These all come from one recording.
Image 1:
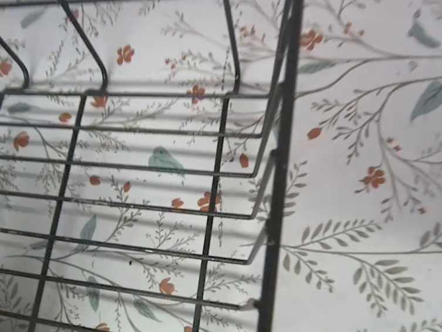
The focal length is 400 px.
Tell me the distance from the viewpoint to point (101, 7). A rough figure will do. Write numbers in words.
Fourteen inches
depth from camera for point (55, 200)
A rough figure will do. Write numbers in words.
Eleven inches
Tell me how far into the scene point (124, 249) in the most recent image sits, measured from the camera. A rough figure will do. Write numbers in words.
Eleven inches
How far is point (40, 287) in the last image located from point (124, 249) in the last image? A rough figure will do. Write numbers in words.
Two inches
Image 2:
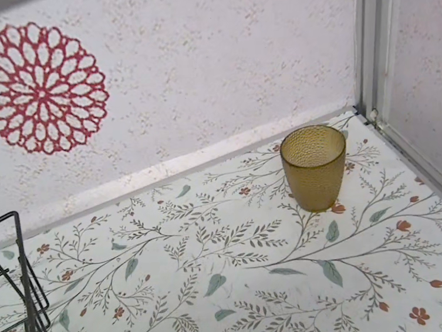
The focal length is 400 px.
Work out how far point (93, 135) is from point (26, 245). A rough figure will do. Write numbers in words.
Seven inches
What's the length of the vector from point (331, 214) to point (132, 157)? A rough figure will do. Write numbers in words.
Twelve inches
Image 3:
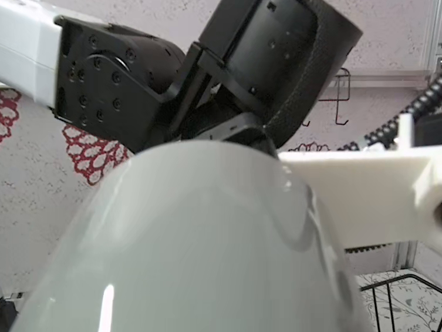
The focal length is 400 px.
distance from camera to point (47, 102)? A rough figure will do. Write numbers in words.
Ten inches
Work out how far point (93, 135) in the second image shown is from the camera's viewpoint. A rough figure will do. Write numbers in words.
Twenty-three inches
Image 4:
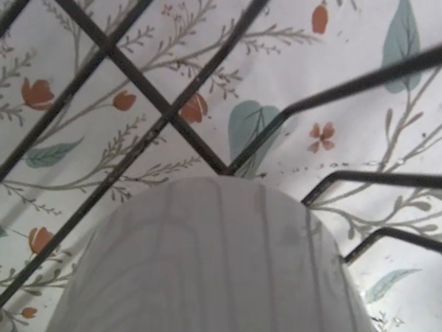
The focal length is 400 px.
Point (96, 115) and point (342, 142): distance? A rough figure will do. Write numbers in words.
Four inches
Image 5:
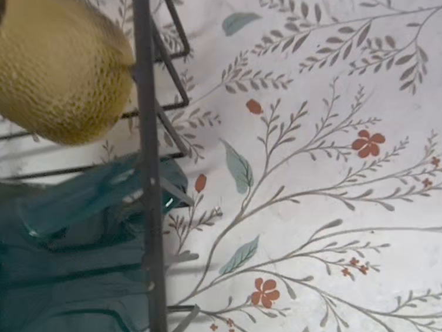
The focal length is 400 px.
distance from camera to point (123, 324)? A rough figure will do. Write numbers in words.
Seven inches
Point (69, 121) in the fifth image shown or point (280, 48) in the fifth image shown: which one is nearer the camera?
Point (69, 121) in the fifth image shown
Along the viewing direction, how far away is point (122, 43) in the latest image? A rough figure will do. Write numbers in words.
Nine inches
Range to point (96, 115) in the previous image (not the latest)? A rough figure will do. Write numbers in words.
Six inches
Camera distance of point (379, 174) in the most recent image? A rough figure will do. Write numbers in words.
Eight inches
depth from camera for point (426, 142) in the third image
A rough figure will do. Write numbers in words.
Six inches
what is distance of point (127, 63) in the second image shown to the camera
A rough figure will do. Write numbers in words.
Twenty-one inches
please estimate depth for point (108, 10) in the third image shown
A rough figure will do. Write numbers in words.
Twenty-six inches
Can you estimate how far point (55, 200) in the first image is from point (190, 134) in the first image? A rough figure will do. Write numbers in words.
Four inches
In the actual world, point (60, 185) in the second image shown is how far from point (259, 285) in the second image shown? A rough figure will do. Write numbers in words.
Fourteen inches
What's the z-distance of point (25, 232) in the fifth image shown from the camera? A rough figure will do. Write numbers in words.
Five inches
